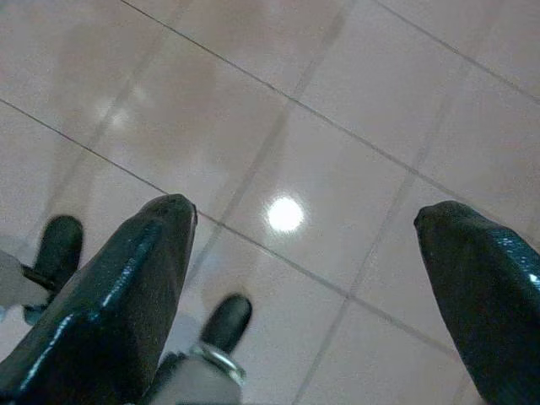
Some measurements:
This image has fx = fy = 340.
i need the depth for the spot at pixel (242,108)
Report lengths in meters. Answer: 0.689 meters
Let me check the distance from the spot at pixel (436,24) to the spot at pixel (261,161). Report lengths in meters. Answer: 0.514 meters
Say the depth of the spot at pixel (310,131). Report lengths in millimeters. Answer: 699 millimeters
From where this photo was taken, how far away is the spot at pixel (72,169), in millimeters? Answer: 641 millimeters
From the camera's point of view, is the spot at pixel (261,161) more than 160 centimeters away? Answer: no
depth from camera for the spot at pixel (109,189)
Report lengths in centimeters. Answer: 64.4 centimeters
